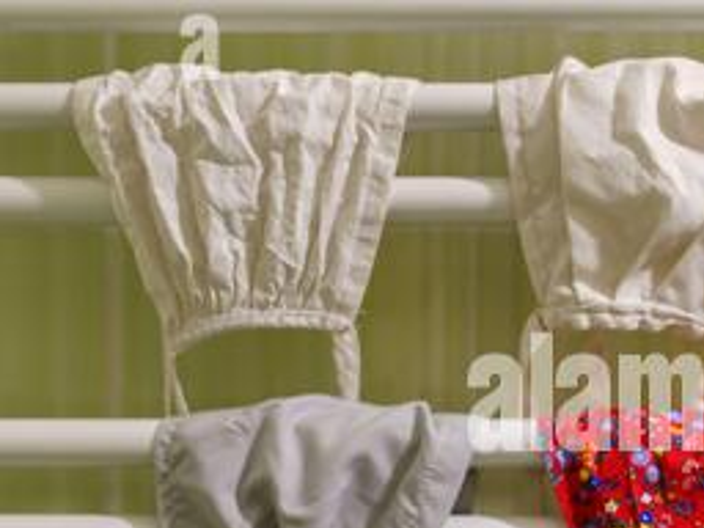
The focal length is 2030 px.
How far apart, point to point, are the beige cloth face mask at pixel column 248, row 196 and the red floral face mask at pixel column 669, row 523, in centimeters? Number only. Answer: 27.4
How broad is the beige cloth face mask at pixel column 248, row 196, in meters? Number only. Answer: 0.180
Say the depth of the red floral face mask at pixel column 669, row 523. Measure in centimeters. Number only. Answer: 104.3
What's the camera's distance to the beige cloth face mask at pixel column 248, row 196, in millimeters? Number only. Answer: 1045
